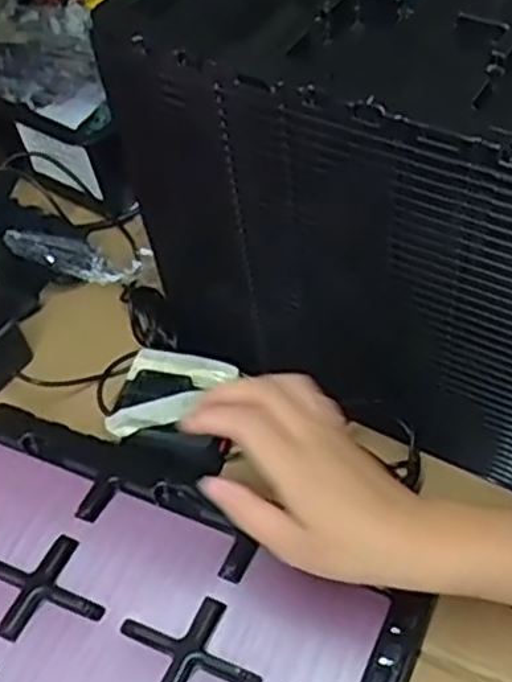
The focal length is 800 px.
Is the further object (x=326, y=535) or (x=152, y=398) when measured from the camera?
(x=152, y=398)

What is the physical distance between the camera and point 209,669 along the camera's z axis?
0.466 meters

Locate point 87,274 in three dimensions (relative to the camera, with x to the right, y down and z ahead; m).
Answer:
(-0.137, -0.055, 0.681)

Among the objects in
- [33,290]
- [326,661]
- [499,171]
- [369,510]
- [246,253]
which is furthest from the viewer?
[33,290]

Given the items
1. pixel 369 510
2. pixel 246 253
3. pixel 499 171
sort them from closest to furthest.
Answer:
pixel 499 171
pixel 369 510
pixel 246 253

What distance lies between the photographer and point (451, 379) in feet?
1.629

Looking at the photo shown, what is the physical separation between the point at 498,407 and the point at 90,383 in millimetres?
294

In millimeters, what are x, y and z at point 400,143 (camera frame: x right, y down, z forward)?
(70, -96, 384)

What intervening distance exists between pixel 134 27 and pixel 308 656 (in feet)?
1.202

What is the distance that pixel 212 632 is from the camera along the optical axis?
480 millimetres

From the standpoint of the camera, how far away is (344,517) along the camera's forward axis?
41.6 centimetres

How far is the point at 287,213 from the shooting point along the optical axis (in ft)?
1.545

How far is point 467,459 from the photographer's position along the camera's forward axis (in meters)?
0.545

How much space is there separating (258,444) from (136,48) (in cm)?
22.6

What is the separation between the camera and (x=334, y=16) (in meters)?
0.462

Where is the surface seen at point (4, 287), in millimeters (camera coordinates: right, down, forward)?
(-200, -43, 670)

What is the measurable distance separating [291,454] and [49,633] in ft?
0.620

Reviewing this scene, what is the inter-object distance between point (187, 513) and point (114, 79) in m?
0.273

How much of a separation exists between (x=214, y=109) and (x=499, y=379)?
0.228 m

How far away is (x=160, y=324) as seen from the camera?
23.66 inches

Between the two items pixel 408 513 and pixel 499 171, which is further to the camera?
pixel 408 513

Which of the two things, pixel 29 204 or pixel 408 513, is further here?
pixel 29 204

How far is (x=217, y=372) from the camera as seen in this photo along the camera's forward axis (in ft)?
1.894
